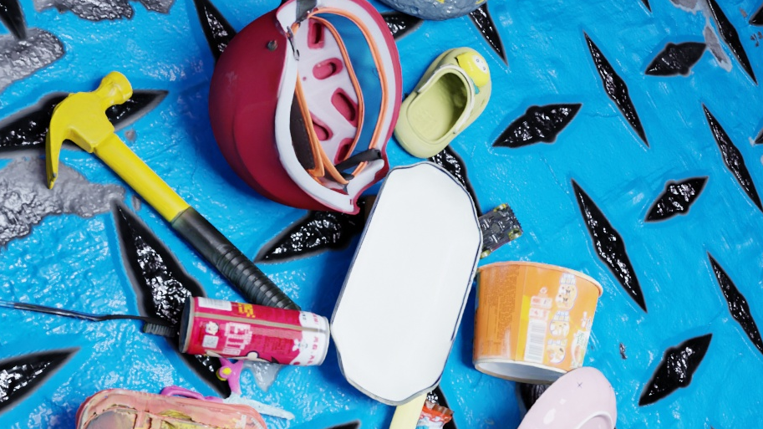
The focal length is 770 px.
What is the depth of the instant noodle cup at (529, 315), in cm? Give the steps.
Edge pixels: (474, 320), (593, 320)
Physical size parallel to the image plane ≈ 13.7 cm
Apparent size = 593 - 474 = 119 px
Depth = focal length · physical size / apparent size = 770 · 13.7 / 119 = 88.6 cm
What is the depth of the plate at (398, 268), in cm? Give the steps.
Edge pixels: (447, 171), (367, 396)
Physical size parallel to the image plane ≈ 25.7 cm
Apparent size = √((447 - 367)² + (396 - 171)²) = 239 px
Depth = focal length · physical size / apparent size = 770 · 25.7 / 239 = 82.8 cm
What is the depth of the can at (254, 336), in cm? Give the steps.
Edge pixels: (181, 324), (329, 340)
Physical size parallel to the image plane ≈ 14.1 cm
Apparent size = √((329 - 181)² + (340 - 324)²) = 149 px
Depth = focal length · physical size / apparent size = 770 · 14.1 / 149 = 72.9 cm
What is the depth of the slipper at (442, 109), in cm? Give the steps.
Edge pixels: (480, 54), (408, 152)
Physical size parallel to the image plane ≈ 15.4 cm
Apparent size = √((480 - 408)² + (152 - 54)²) = 122 px
Depth = focal length · physical size / apparent size = 770 · 15.4 / 122 = 97.2 cm
